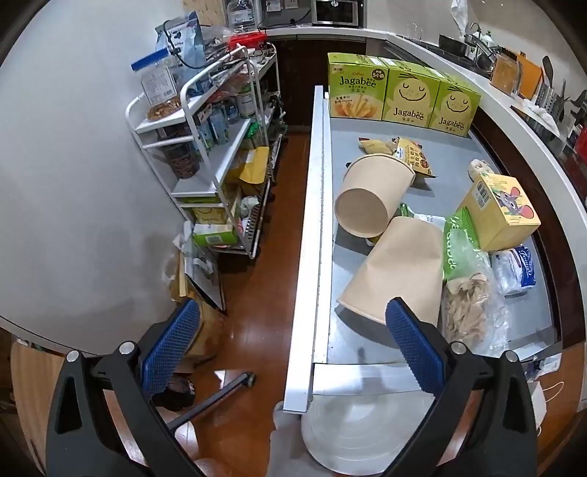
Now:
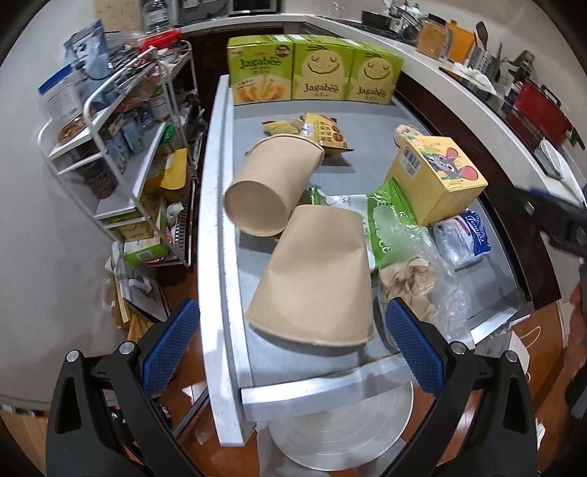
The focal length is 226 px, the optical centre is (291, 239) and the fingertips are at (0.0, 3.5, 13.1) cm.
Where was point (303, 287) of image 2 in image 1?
[393, 283]
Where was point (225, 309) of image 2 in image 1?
[317, 293]
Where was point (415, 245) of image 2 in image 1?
[479, 264]
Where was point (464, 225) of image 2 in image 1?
[517, 258]
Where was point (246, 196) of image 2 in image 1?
[356, 201]
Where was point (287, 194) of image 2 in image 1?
[389, 206]
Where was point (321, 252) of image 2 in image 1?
[411, 256]
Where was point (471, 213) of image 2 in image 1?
[524, 248]
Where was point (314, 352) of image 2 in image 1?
[383, 342]
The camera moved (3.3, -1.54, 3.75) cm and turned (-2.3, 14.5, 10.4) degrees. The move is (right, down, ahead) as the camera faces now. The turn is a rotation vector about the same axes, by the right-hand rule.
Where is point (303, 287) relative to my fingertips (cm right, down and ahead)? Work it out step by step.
In image 1: (393, 283)
Lens distortion: too large to triangulate
Estimated depth ≈ 13.9 cm
Right of the camera = (x - centre x) · depth / focal length = (303 - 291) · 13.9 / 226 = 0.7 cm
Down from the camera = (y - centre y) · depth / focal length = (287 - 239) · 13.9 / 226 = 3.0 cm
From the fingertips = (right, down, depth) - fingertips = (0.7, 3.0, 13.9) - (0.0, 3.5, 13.1) = (0.7, -0.5, 0.8) cm
Between the fingers? maybe
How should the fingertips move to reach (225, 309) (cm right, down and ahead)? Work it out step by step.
In image 1: (317, 293)
Lens distortion: too large to triangulate
Estimated depth ≈ 16.7 cm
Right of the camera ≈ -5.2 cm
Down from the camera ≈ 5.5 cm
From the fingertips = (right, down, depth) - fingertips = (-5.2, 5.5, 16.7) - (0.0, 3.5, 13.1) = (-5.2, 2.0, 3.6) cm
Between the fingers? no
